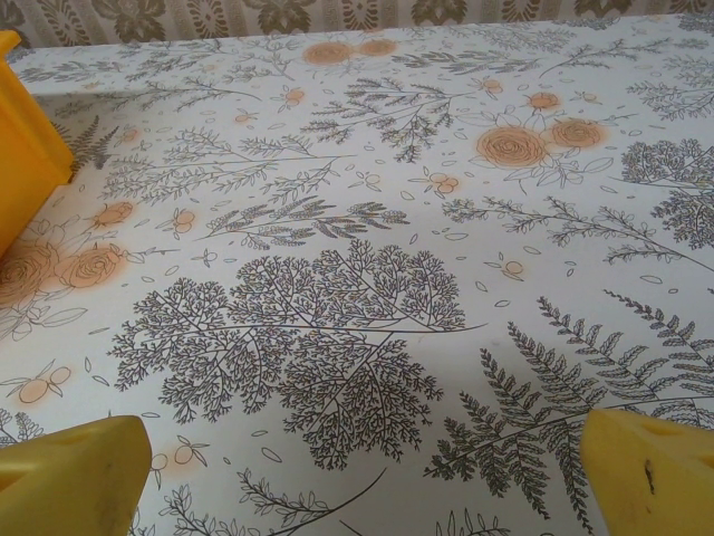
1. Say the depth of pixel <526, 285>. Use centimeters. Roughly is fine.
The distance from the camera to pixel <526, 285> comes out to 20 centimetres.
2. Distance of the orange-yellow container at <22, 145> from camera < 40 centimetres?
yes
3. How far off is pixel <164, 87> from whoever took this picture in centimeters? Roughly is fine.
The range from the camera to pixel <164, 87> is 34 centimetres.
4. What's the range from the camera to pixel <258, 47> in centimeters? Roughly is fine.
Pixel <258, 47> lies at roughly 37 centimetres from the camera.
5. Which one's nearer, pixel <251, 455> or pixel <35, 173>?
Between pixel <251, 455> and pixel <35, 173>, the lens is nearest to pixel <251, 455>.
